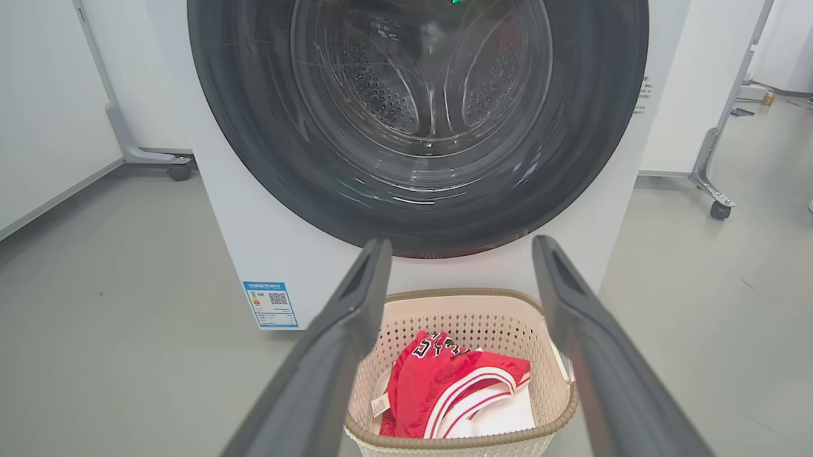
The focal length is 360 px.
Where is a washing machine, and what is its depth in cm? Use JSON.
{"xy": [450, 55], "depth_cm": 41.8}
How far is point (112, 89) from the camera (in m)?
0.834
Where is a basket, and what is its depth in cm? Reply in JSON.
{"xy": [489, 319], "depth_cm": 50.0}
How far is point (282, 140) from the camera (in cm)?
38.5
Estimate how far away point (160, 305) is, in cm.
59.9
